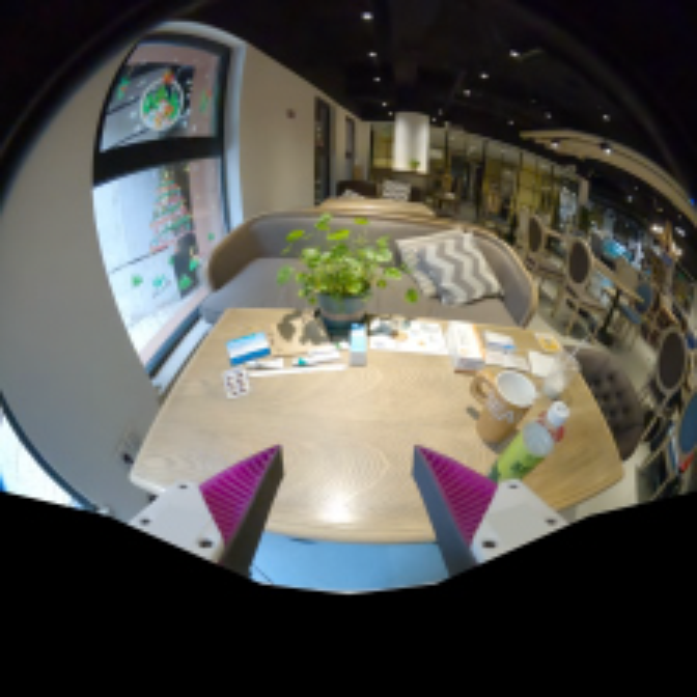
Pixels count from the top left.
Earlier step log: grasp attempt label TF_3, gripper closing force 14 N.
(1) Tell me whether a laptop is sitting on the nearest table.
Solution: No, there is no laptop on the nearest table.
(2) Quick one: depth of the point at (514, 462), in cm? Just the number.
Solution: 32.8
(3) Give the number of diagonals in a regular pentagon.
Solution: A regular pentagon has five diagonals.
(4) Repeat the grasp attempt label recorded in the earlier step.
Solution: TF_3
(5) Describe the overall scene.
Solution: A two-fingered gripper faces a wooden table in what looks like a café, with a plant, a mug, a bottle and various small items on it. A padded sofa stands behind the table beside a decorated window. More tables and chairs stretch off to the right under a dark ceiling with small lights.
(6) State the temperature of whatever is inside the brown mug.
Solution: Can't tell from a photo.
